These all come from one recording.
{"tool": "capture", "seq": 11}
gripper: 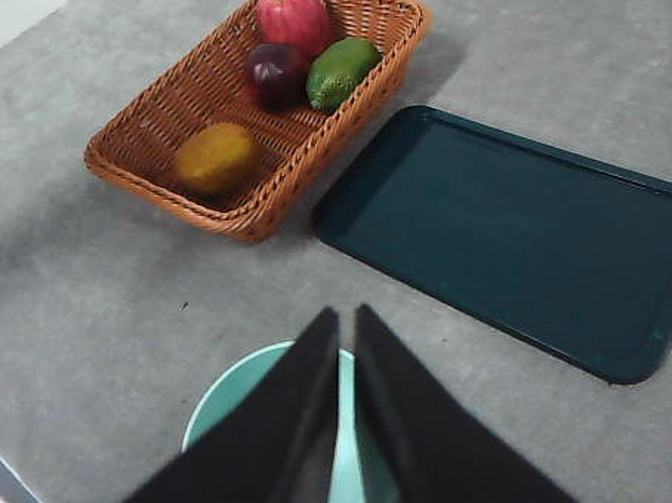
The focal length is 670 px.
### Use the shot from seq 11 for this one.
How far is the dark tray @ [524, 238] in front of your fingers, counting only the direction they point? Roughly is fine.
330mm

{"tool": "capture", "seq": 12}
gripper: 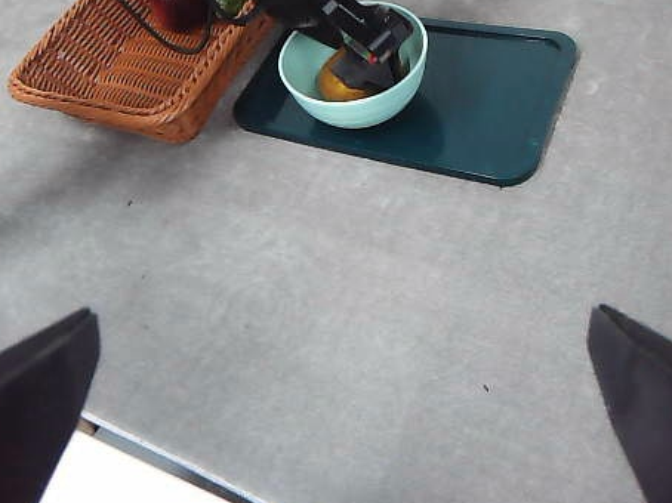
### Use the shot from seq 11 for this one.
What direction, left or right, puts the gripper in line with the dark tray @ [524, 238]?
Right

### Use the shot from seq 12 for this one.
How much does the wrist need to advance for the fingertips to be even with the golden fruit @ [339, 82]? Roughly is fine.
416mm

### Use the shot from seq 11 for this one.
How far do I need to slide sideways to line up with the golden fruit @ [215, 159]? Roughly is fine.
Left 103mm

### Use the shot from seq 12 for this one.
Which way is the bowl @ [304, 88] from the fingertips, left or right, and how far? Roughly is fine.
Left 32mm

